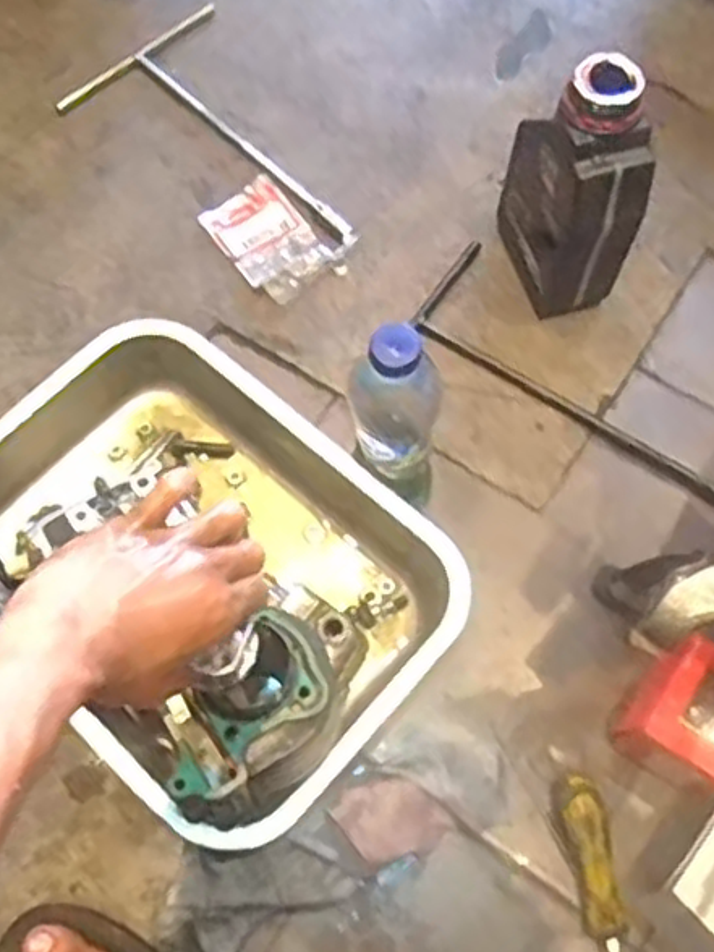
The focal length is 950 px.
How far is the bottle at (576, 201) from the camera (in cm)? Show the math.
Endpoints: (612, 51), (544, 318)
Real size ≈ 22.8 cm
Size in the image = √((612 − 544)² + (318 − 51)²) = 276 px
Distance from the camera = focal length × real size / size in the image = 950 × 22.8 / 276 = 78.5 cm
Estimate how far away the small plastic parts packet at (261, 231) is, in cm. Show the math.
Endpoints: (258, 175), (339, 272)
Real size ≈ 12.0 cm
Size in the image = √((339 − 258)² + (272 − 175)²) = 126 px
Distance from the camera = focal length × real size / size in the image = 950 × 12.0 / 126 = 90.5 cm
